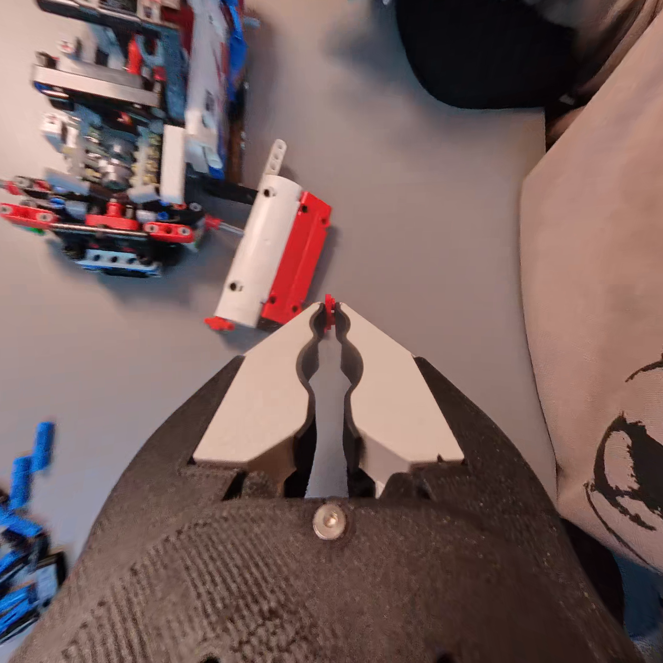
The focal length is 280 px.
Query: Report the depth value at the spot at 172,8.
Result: 129mm
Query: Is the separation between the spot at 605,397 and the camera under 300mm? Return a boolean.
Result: True
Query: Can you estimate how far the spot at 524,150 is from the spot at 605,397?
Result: 232mm
